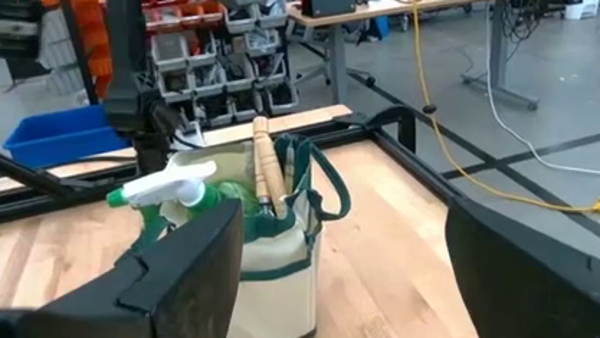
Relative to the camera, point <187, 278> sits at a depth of 7 cm.
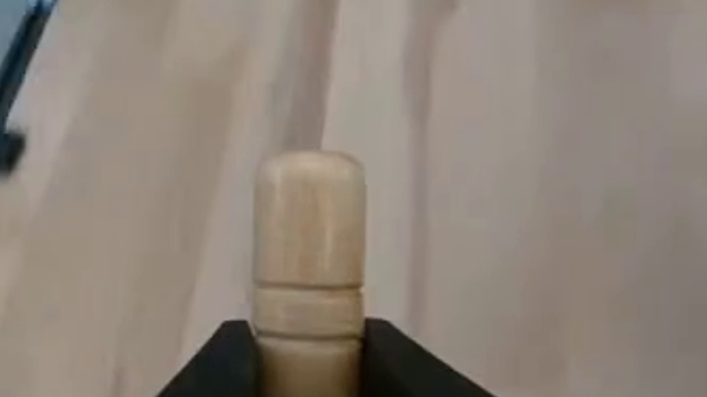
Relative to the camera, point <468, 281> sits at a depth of 27 cm.
